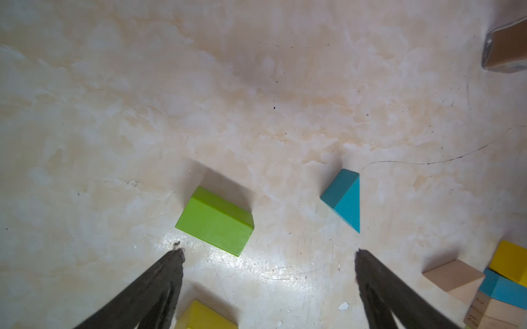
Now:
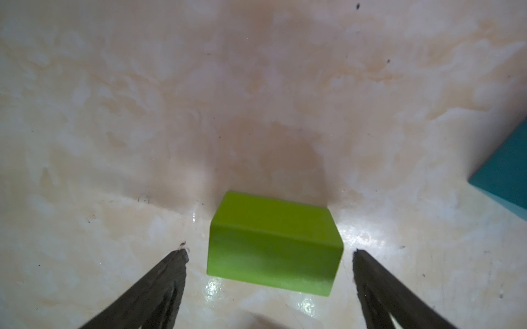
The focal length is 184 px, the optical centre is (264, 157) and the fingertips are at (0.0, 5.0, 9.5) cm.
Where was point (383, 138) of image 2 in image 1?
[282, 168]
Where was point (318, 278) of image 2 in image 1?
[236, 243]
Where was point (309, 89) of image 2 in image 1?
[249, 137]
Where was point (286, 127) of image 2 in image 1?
[234, 154]
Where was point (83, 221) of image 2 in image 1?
[74, 193]
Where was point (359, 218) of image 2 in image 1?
[268, 212]
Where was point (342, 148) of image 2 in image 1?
[261, 170]
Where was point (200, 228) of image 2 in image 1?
[168, 208]
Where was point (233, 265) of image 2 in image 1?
[192, 226]
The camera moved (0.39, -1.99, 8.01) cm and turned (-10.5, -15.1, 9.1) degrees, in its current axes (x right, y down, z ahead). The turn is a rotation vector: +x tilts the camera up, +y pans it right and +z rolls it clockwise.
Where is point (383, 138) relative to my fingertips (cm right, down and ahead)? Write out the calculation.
In image 1: (282, 168)
Lens distortion: small
Corrected for the turn = (282, 168) rotated by (10.5, 15.1, -9.1) degrees = (333, 126)
Shift in x = 333 - 383 = -50 px
Pixels from centre = 333 - 264 = 69 px
Depth = (focal length * move right - pixels from centre * move ahead) / shift = (184 * 0.39 - 69 * 8.01) / (-50) = (71.76 - 552.69) / (-50) = -480.93 / (-50) = 9.6 cm
Right of the camera = (x - centre x) * depth / focal length = (383 - 264) * 9.6 / 184 = 6.2 cm
Down from the camera = (y - centre y) * depth / focal length = (138 - 157) * 9.6 / 184 = -1.0 cm
Offset = (right, down, depth) - fingertips = (6.2, -1.0, 9.6) - (0.0, 5.0, 9.5) = (6.2, -6.0, 0.1) cm
Would closing now pinch that exact spot? no
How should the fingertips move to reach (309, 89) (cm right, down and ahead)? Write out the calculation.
In image 1: (249, 137)
Lens distortion: small
Corrected for the turn = (249, 137) rotated by (10.5, 15.1, -9.1) degrees = (292, 100)
Shift in x = 292 - 309 = -17 px
Pixels from centre = 292 - 264 = 28 px
Depth = (focal length * move right - pixels from centre * move ahead) / shift = (184 * 0.39 - 28 * 8.01) / (-17) = (71.76 - 224.28) / (-17) = -152.52 / (-17) = 9.0 cm
Right of the camera ≈ 2.2 cm
Down from the camera ≈ -3.1 cm
Offset = (right, down, depth) - fingertips = (2.2, -3.1, 9.0) - (0.0, 5.0, 9.5) = (2.2, -8.1, -0.5) cm
Would closing now pinch that exact spot? no
